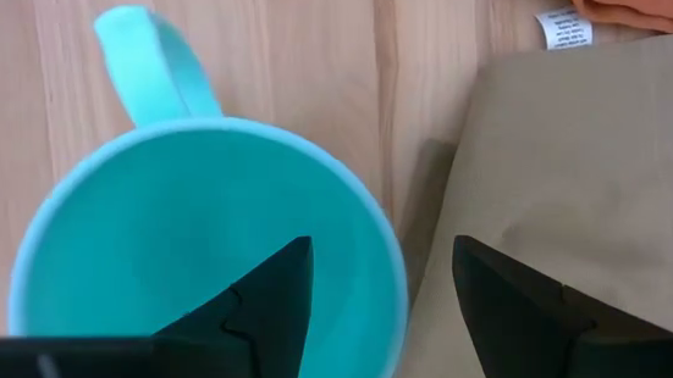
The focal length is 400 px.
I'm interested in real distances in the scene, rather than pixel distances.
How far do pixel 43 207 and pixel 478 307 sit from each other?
98 millimetres

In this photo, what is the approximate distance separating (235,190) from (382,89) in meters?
0.08

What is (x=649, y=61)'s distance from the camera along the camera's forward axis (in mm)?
185

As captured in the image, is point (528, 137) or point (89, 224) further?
point (528, 137)

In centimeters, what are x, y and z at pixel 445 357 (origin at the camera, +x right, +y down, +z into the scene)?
(4.3, 6.7, 15.4)

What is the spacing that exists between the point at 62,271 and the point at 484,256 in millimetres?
99

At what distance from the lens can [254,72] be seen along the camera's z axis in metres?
0.17

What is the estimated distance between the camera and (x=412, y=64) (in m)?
0.18

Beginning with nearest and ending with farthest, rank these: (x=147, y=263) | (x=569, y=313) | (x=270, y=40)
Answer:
1. (x=569, y=313)
2. (x=147, y=263)
3. (x=270, y=40)

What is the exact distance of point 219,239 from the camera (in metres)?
0.14

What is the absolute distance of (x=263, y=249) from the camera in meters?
0.15

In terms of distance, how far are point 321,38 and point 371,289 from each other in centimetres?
11.5

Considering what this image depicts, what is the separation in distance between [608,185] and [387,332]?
150 mm

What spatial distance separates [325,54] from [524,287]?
0.13 meters

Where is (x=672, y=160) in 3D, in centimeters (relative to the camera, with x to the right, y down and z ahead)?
(16.7, -1.4, 18.9)

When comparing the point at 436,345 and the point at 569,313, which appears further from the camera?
the point at 436,345

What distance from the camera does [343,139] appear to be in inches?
6.99

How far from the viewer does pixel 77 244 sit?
0.10 meters

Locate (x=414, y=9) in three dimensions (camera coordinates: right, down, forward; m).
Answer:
(0.035, -0.081, 0.176)

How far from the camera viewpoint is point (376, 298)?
0.11 m

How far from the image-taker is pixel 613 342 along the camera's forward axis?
51mm

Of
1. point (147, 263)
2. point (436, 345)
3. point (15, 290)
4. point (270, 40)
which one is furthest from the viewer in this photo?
point (270, 40)

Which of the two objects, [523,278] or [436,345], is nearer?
[523,278]
